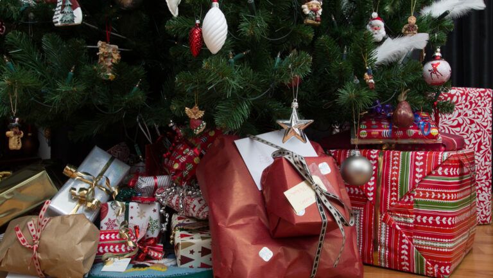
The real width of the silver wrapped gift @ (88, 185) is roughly 0.12 m.
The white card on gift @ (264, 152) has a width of 0.15 m.
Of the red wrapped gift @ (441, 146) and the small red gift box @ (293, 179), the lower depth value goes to the small red gift box.
